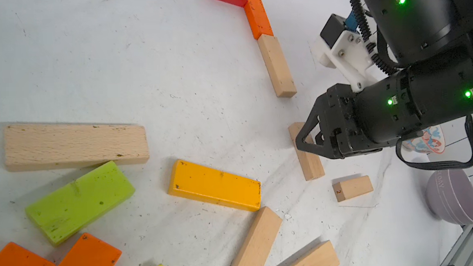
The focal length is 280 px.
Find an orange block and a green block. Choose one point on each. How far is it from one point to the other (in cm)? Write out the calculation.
Orange block: pixel (257, 14), depth ≈ 40.3 cm
Green block: pixel (80, 201), depth ≈ 19.6 cm
Difference across the image ≈ 25.3 cm
Depth difference = 40.3 − 19.6 = 20.7 cm
Distance = √(difference across the image² + depth difference²) = √(25.3² + 20.7²) = 32.7 cm
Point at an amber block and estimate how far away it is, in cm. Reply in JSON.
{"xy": [215, 183], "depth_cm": 26.7}
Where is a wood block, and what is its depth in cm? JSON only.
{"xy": [277, 64], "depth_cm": 39.2}
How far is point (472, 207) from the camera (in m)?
0.541
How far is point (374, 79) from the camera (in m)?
0.303
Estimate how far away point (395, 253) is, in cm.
43.1
